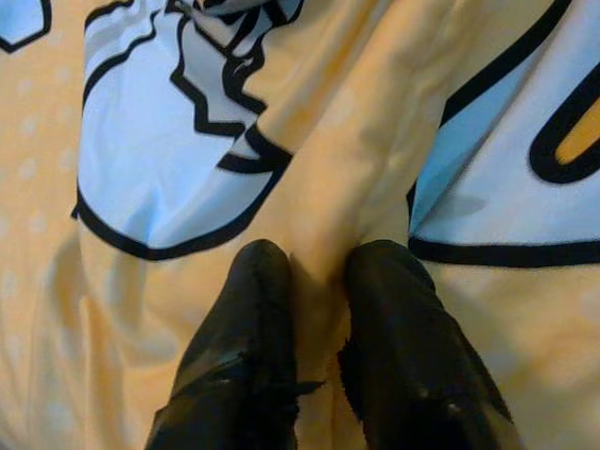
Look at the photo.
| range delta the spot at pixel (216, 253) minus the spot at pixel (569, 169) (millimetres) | 24 |
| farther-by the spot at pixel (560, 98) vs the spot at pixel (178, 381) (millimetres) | 46 |
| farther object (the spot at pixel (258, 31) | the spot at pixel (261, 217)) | spot at pixel (258, 31) |
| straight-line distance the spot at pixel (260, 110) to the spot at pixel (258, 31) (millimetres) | 38 |
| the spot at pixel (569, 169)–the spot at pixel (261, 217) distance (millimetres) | 79 |
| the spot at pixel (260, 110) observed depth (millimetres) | 140 |
